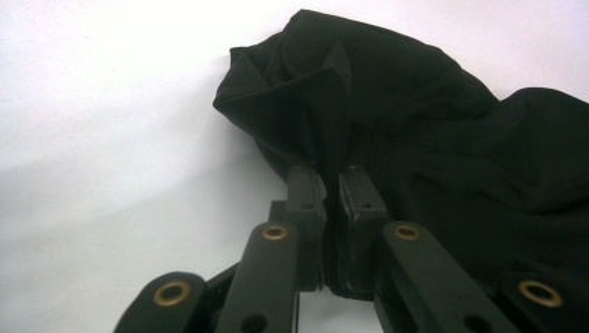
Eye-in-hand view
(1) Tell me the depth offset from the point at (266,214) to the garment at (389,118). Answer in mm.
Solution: Around 34 millimetres deeper.
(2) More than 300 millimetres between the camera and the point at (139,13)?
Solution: no
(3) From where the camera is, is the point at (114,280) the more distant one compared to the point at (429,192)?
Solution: no
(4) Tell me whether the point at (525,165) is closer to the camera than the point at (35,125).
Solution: no
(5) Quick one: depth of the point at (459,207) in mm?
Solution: That's 157 millimetres.
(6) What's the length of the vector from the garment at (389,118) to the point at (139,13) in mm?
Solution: Roughly 165 millimetres.
